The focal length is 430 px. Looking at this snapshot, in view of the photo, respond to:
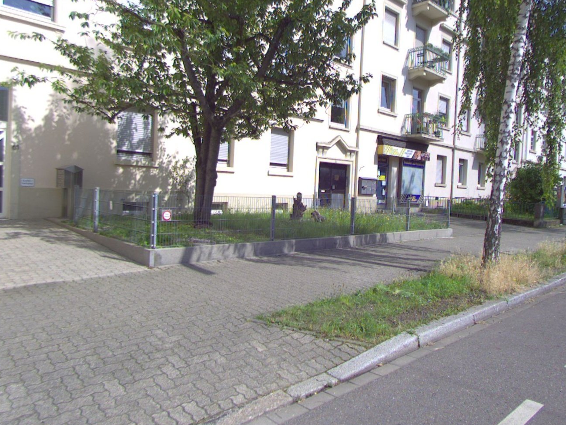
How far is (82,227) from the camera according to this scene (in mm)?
9070

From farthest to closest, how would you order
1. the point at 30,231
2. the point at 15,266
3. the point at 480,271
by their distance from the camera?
the point at 30,231, the point at 480,271, the point at 15,266

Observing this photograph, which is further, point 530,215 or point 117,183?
point 530,215

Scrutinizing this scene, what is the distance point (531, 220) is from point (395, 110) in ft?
26.1

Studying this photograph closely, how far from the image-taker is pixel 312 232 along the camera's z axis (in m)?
9.45

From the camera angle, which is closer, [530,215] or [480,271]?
[480,271]

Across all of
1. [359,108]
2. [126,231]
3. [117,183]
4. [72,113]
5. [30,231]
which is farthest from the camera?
[359,108]

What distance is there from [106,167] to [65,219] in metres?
2.27

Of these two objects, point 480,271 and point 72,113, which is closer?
point 480,271

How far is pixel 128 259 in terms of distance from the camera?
23.2 ft

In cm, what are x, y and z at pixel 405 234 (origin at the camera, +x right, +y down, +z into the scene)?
(331, 56, 1167)

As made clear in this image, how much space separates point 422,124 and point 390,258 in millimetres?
14850

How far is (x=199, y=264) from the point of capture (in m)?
7.02

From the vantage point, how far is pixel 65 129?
1131cm

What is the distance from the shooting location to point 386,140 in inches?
812

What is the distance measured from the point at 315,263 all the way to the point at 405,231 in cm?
484

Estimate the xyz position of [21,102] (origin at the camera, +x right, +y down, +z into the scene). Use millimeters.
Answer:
(-6400, -2580, 10575)

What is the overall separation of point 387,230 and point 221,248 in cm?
539

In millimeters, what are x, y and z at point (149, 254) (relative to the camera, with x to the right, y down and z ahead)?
(-2075, 635, 6803)

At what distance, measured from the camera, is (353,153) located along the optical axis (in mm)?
19351

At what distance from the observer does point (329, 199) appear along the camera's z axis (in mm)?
17305

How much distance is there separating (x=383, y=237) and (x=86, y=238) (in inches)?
270

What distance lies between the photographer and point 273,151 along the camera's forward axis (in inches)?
647
